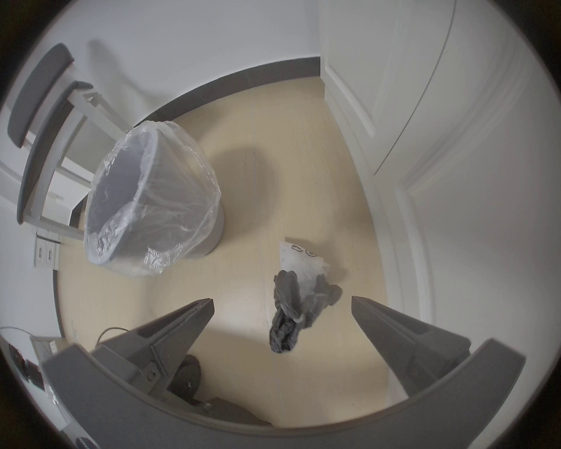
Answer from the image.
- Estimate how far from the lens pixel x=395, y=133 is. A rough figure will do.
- 6 in or so.
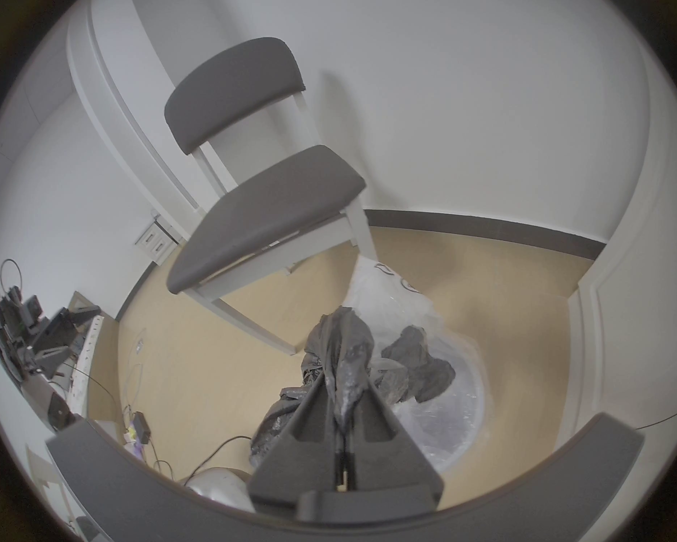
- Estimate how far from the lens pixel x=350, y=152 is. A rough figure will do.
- 24 in or so.
